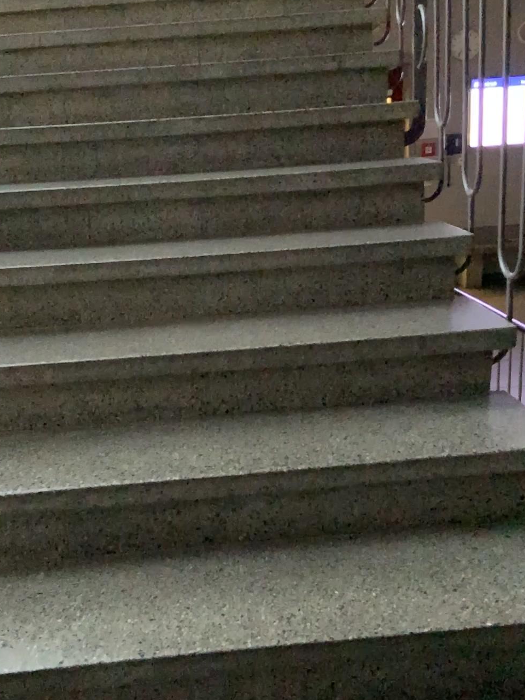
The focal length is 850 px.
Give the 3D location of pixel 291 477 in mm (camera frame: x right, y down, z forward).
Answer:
(54, 234, 1553)

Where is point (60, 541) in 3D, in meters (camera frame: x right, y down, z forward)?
(-0.38, 0.36, 1.56)

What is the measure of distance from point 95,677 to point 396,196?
1.56 meters

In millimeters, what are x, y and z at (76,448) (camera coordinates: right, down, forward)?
(-375, 199, 1683)

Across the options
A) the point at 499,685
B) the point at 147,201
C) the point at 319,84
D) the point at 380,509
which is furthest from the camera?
the point at 319,84

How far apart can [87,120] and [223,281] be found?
3.11 ft

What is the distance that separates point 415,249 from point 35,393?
98 centimetres

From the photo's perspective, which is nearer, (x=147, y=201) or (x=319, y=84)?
(x=147, y=201)

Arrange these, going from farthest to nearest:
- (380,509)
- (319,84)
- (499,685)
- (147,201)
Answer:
(319,84) → (147,201) → (380,509) → (499,685)

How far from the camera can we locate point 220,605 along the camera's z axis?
1.39m

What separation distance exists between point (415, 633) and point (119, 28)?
2.55 metres

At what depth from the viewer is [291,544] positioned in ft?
5.19

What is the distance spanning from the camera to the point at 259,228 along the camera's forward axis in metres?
2.30

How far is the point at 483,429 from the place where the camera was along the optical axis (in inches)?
66.1

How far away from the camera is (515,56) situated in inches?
68.9

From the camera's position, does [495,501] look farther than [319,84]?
No

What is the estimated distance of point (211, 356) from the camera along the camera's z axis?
1819mm

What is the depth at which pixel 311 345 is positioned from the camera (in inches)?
71.8

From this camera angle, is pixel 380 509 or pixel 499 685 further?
pixel 380 509

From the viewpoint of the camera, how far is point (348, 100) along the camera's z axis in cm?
270

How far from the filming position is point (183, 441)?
1.70 meters

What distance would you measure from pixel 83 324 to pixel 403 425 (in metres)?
0.80

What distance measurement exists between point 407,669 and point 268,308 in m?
0.97
